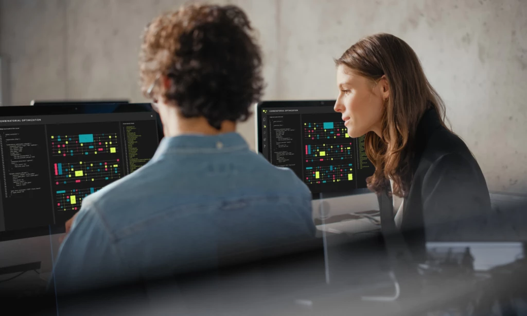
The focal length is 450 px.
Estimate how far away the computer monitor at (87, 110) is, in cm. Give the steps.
Edge pixels: (32, 100), (162, 136)
Actual size: about 40.6 cm
Apparent size = sqrt((162 - 32)^2 + (136 - 100)^2) = 135 px
Depth = focal length * actual size / apparent size = 450 * 40.6 / 135 = 135.3 cm
